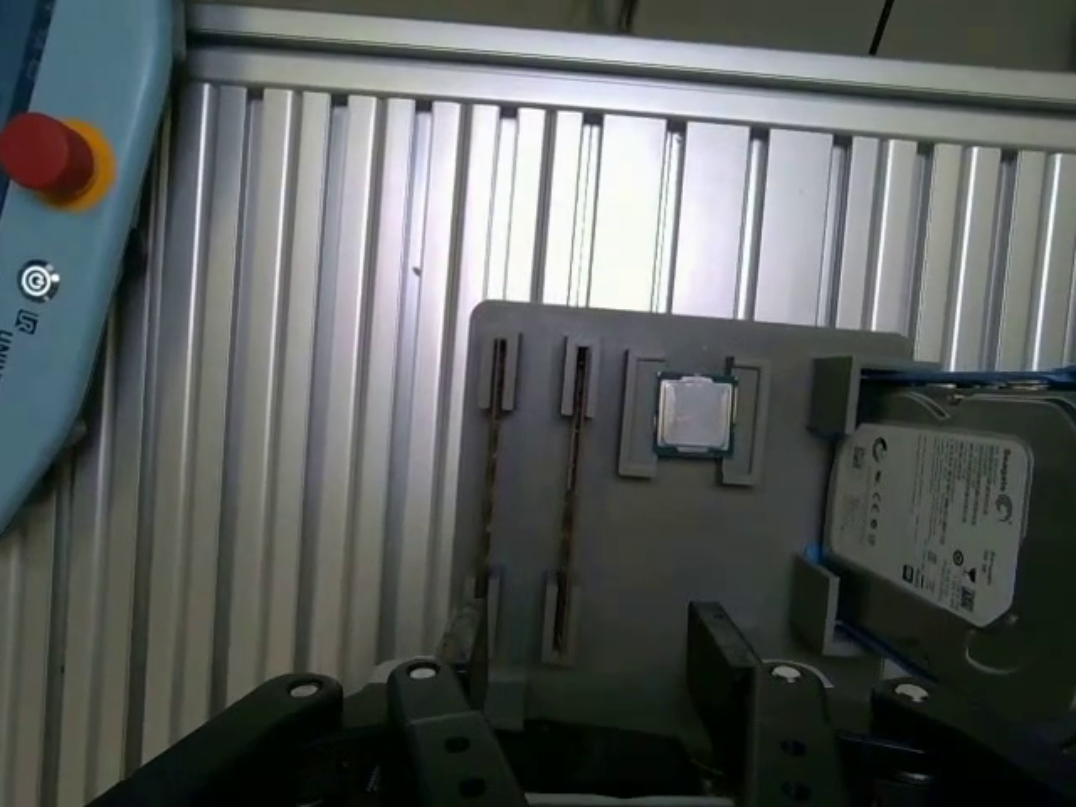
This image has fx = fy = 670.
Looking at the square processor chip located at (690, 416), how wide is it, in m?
0.035

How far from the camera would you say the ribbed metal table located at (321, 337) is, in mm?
309

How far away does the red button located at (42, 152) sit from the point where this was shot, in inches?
9.7

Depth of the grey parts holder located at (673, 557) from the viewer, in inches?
12.1

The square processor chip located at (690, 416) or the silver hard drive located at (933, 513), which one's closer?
silver hard drive

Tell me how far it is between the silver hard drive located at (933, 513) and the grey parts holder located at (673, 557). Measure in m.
0.114

